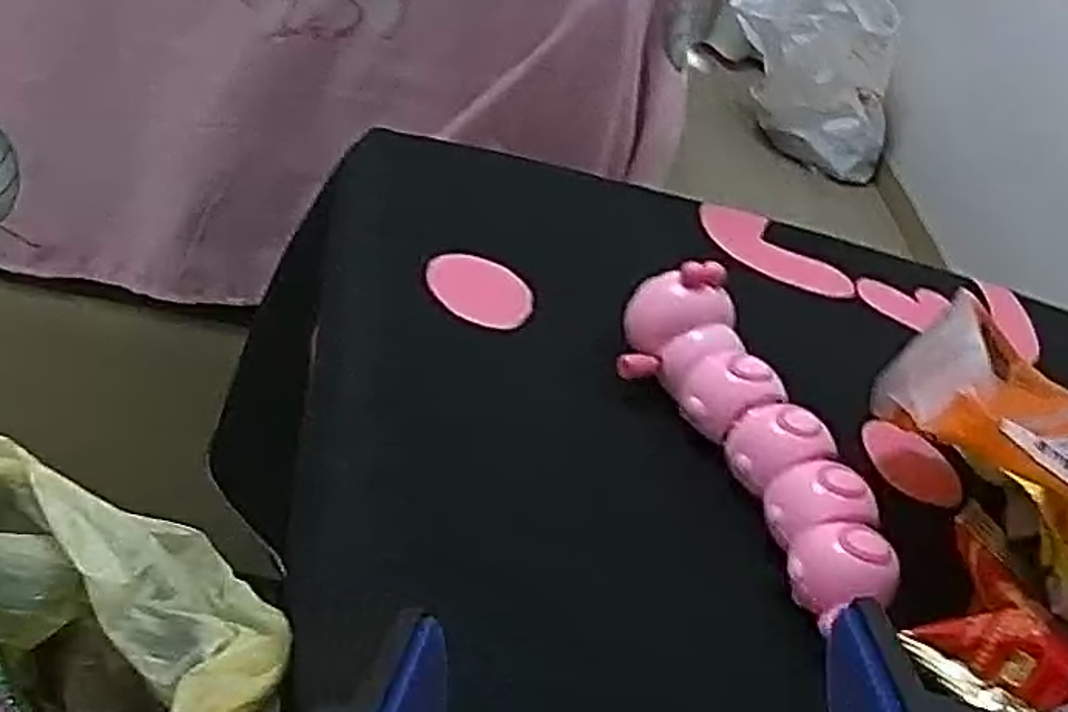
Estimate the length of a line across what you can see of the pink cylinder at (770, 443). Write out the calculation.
Actual size ~ 3.0 cm
Edge pixels: (729, 466), (818, 419)
Size in the image = sqrt((818 - 729)**2 + (466 - 419)**2) = 101 px
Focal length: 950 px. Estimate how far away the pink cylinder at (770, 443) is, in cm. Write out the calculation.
Distance from the camera = focal length * actual size / size in the image = 950 * 3.0 / 101 = 28.2 cm
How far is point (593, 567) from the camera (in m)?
0.243
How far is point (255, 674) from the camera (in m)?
0.197
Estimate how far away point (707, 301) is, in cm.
31.0
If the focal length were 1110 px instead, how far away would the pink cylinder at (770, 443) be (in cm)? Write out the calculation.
Distance from the camera = focal length * actual size / size in the image = 1110 * 3.0 / 101 = 33.0 cm
